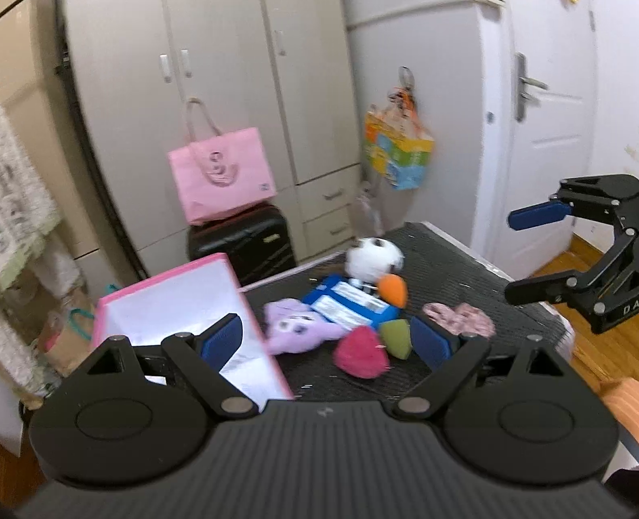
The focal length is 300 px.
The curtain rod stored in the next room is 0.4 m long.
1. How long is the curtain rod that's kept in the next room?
The curtain rod is 0.4 m long.
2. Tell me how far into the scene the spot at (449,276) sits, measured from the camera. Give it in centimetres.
47.5cm.
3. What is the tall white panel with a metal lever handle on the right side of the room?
It is a door.
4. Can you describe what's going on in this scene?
A black gripper with blue-tipped fingers faces a dark textured surface holding a mix of small soft-looking items, a blue packet and a white bin or tray with a pink rim. Behind it are pale cupboards with bags in front of them, a colourful bag hanging on the wall and a white door. Another black gripper arm reaches in from the right, and part of a wooden floor is visible.
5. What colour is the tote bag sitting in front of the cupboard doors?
The tote bag is pink.
